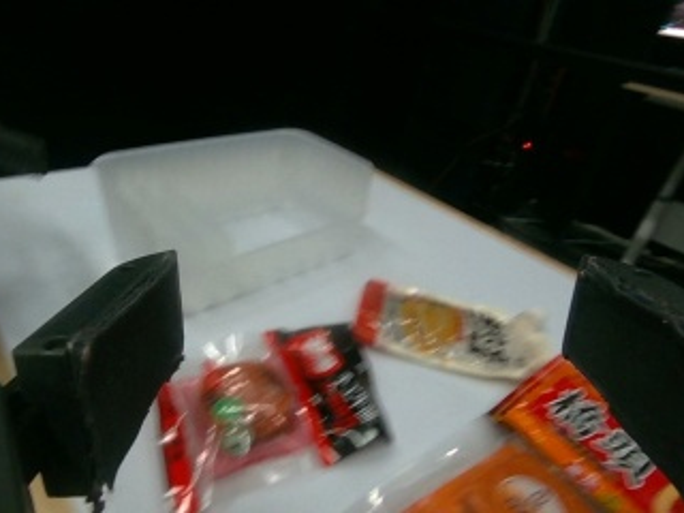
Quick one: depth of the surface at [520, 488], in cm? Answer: It's roughly 26.8 centimetres from the lens.
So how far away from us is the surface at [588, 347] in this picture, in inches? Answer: About 3.4 inches from the camera.
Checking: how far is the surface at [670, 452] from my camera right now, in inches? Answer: 2.8 inches.
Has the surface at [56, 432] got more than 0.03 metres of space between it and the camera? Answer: yes
